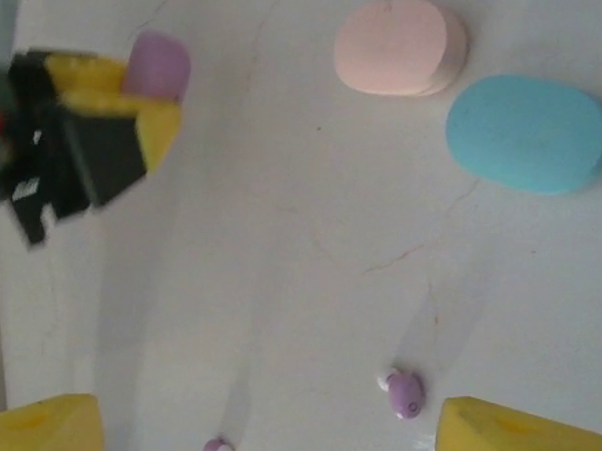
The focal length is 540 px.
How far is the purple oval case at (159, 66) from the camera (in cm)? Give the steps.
True span ≈ 3.5 cm
Edge pixels: (153, 98), (165, 35)
Apparent span = √((165 − 153)² + (98 − 35)²) = 64 px
Distance from the camera = focal length × true span / apparent span = 540 × 3.5 / 64 = 29.5 cm
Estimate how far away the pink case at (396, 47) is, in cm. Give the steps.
True span ≈ 6.1 cm
Edge pixels: (333, 47), (468, 47)
Apparent span = 468 − 333 = 135 px
Distance from the camera = focal length × true span / apparent span = 540 × 6.1 / 135 = 24.4 cm
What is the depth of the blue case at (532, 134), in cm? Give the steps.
True span ≈ 4.0 cm
Edge pixels: (519, 190), (545, 80)
Apparent span = √((545 − 519)² + (190 − 80)²) = 113 px
Distance from the camera = focal length × true span / apparent span = 540 × 4.0 / 113 = 19.1 cm
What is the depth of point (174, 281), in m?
0.415
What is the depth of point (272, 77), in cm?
32.4
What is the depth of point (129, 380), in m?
0.479
